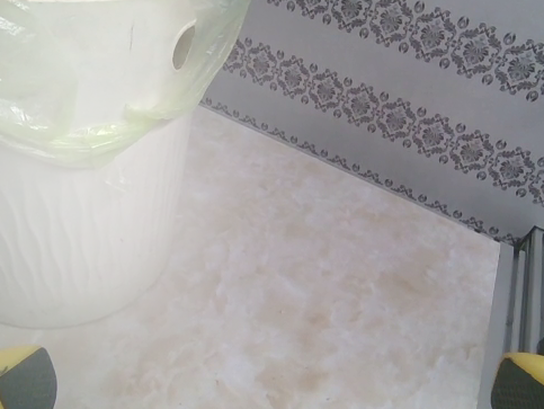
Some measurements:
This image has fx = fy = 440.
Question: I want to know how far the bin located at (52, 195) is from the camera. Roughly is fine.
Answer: roughly 30 cm

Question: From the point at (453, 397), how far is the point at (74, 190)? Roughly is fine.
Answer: roughly 39 cm

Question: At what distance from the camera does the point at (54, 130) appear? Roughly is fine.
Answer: roughly 26 cm

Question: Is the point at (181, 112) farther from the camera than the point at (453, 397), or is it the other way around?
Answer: the point at (453, 397)

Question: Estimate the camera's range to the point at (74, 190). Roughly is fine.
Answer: roughly 30 cm

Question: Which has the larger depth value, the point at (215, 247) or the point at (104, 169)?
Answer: the point at (215, 247)

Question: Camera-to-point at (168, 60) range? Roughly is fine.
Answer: roughly 27 cm

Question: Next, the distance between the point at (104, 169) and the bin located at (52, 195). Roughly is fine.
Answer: roughly 4 cm

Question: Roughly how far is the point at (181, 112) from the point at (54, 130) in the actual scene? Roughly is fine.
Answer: roughly 9 cm

